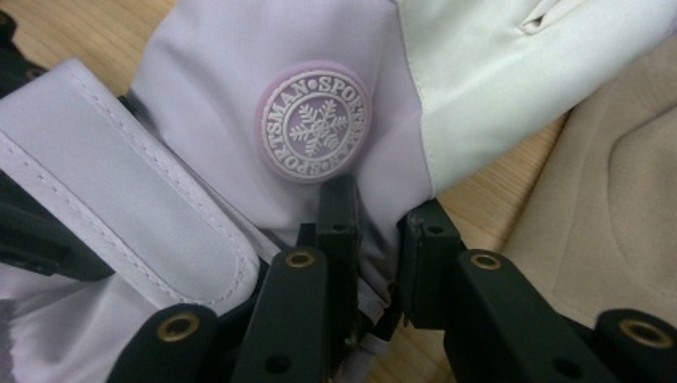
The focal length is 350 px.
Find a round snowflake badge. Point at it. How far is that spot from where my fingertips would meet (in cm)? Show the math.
Where the fingertips would meet: at (365, 211), depth ≈ 11.2 cm
Round snowflake badge: at (312, 123), depth ≈ 8.1 cm
Ahead = object depth - fingertip depth = 8.1 - 11.2 = -3.1 cm
Right of the fingertips ≈ -1.5 cm
Down from the fingertips ≈ -2.2 cm
Straight-line distance = sqrt(ahead^2 + right^2 + down^2) = sqrt((-3.1)^2 + (-1.5)^2 + (-2.2)^2) = 4.1 cm
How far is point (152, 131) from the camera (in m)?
0.081
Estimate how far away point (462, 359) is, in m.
0.068
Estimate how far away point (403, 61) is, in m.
0.080
